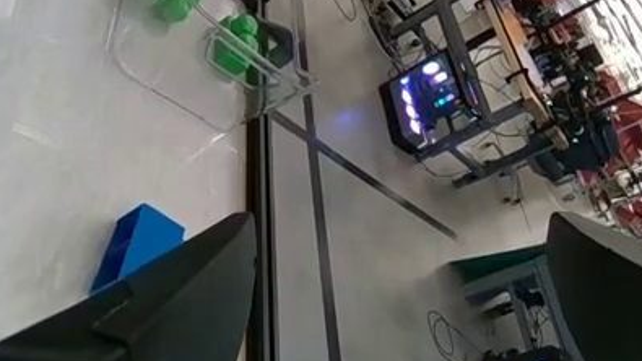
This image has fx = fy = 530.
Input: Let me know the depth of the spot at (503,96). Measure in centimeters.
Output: 335.0 centimeters
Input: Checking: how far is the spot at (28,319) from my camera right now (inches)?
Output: 12.6 inches
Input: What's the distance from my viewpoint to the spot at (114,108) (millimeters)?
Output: 440 millimeters
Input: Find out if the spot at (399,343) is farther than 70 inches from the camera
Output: yes
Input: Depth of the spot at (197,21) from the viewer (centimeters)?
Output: 57.8 centimeters
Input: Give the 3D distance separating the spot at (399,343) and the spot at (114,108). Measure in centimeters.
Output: 209.9 centimeters
